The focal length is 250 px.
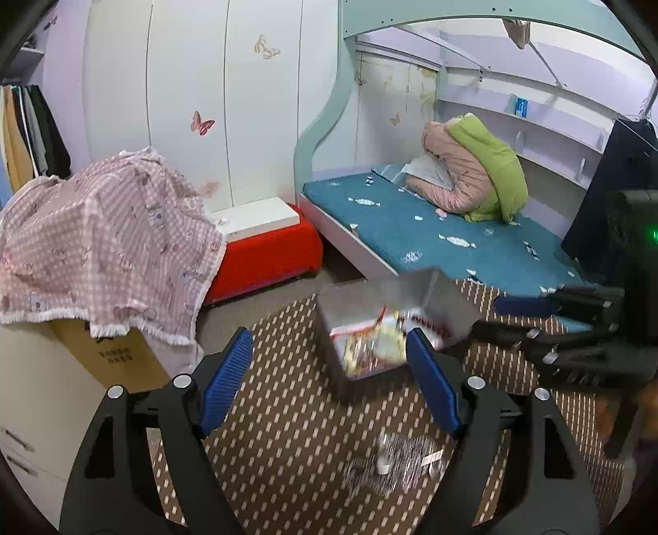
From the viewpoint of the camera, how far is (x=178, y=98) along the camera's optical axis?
84.2 centimetres

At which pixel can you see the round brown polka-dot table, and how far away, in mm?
(287, 428), 186 mm

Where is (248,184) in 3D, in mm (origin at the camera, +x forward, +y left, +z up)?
(1294, 445, 445)

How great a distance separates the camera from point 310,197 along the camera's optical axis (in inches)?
52.52

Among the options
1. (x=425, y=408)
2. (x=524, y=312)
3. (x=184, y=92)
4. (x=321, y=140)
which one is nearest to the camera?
(x=524, y=312)

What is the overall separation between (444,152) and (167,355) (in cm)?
152.8

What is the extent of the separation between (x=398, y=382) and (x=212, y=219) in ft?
3.61

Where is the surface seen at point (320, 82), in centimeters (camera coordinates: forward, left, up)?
(113.1, 4.9, 100.7)

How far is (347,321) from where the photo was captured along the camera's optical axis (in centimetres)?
26.7

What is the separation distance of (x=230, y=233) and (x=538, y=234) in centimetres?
166.9

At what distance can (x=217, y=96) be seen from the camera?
94.0 cm

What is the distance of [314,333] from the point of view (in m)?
0.27

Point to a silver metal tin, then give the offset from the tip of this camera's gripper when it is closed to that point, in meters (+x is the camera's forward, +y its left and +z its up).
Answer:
(442, 298), offset (0.131, -0.128, -0.002)

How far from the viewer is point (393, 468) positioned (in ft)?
0.49

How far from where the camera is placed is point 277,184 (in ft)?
4.53

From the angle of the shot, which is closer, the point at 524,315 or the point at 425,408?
the point at 524,315

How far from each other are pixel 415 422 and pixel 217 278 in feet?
3.56

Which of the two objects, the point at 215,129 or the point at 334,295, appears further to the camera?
the point at 215,129

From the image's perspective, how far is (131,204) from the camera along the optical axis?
57.9 cm

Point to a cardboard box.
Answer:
(110, 353)
